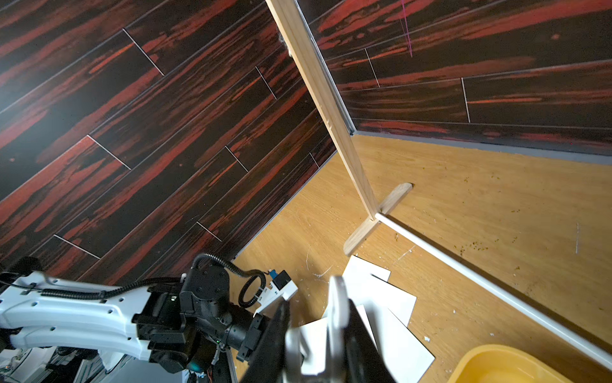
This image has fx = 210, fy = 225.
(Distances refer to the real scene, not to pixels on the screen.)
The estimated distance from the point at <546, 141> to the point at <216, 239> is nine hundred twenty-two millimetres.
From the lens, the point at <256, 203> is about eight hundred twenty-seven millimetres away.
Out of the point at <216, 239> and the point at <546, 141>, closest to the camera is the point at <546, 141>.
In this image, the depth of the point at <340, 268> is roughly four hundred eighty-six millimetres.
